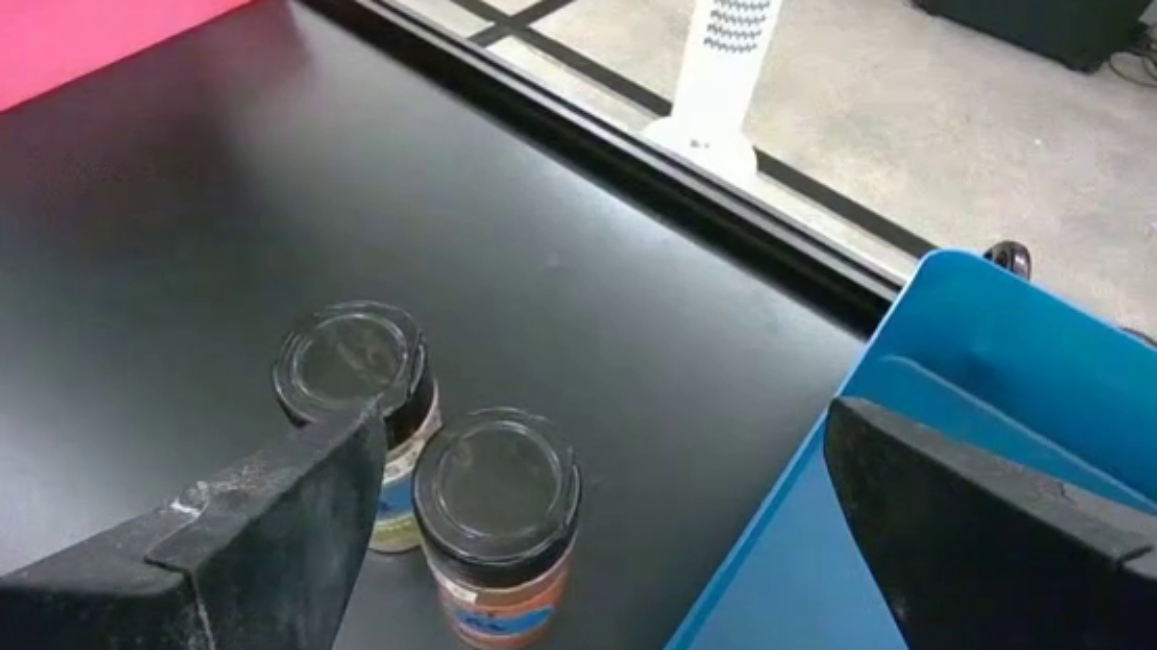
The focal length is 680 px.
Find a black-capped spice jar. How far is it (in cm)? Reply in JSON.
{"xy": [499, 469], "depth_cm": 17.6}
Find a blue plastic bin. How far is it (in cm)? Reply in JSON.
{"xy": [989, 361], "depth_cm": 30.6}
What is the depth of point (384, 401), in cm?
18.5
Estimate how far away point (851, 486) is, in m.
0.10
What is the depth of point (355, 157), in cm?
39.7
